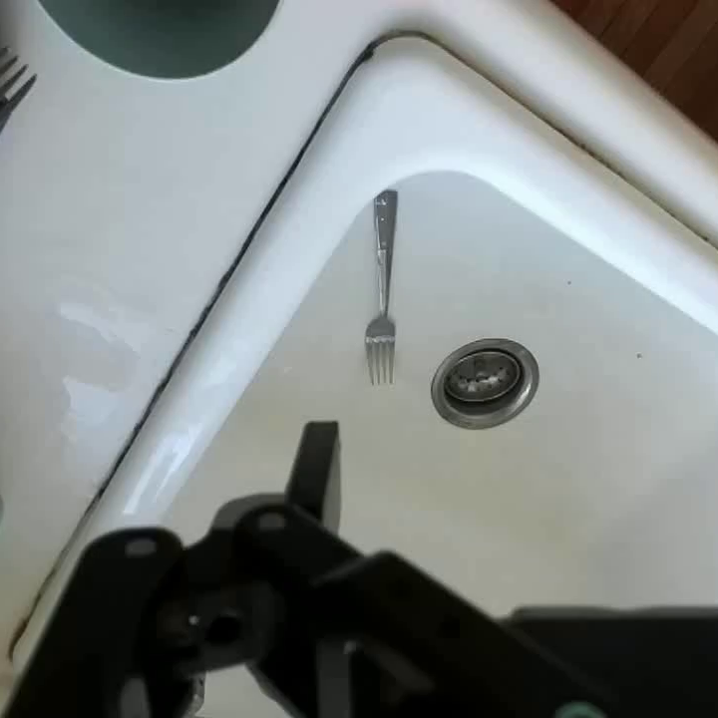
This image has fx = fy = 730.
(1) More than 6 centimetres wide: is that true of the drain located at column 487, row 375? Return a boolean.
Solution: true
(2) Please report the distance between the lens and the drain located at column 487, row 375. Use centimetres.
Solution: 74.6 centimetres
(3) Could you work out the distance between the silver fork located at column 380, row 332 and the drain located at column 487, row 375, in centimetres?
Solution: 12.8 centimetres
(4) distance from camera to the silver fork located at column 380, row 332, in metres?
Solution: 0.689 metres
